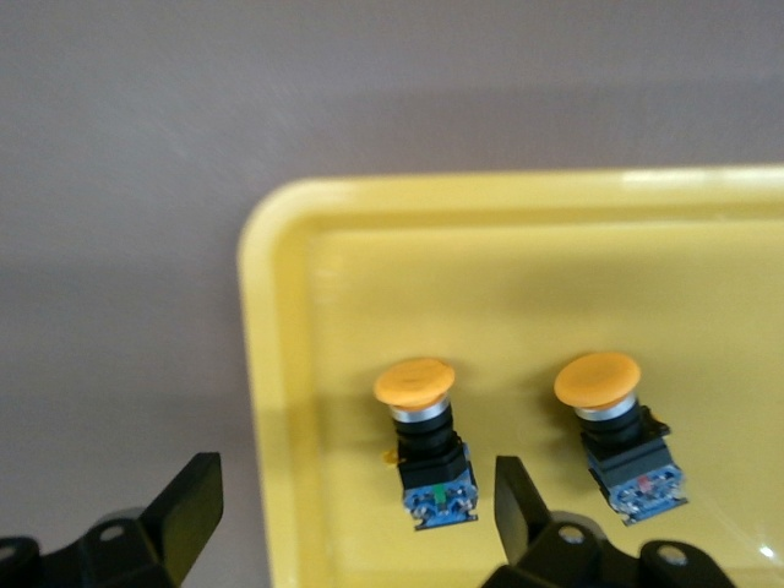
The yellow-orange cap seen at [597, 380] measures 37 mm across.
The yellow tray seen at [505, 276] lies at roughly 234 mm from the camera.
